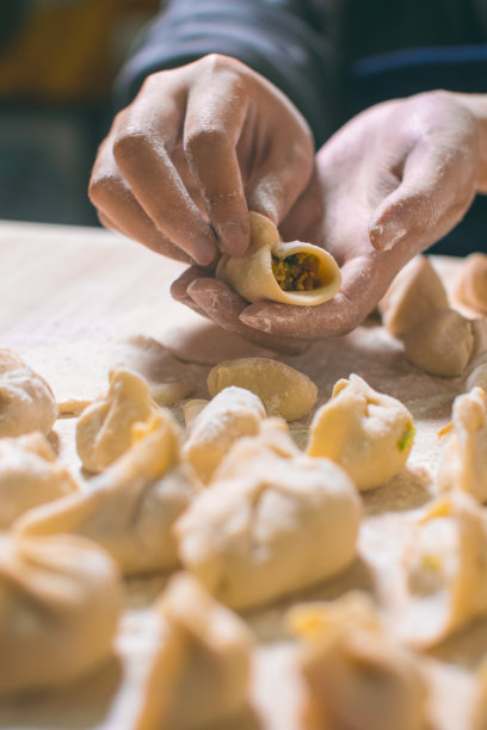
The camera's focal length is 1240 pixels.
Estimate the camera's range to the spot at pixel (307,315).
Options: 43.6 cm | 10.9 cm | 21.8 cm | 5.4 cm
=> 43.6 cm
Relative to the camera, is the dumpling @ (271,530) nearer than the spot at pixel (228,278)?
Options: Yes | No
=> Yes
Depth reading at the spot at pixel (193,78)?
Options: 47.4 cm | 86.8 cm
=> 47.4 cm
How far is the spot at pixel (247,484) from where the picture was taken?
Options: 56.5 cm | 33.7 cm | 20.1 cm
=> 33.7 cm
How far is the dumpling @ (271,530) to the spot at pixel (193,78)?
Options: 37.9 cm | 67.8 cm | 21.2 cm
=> 21.2 cm
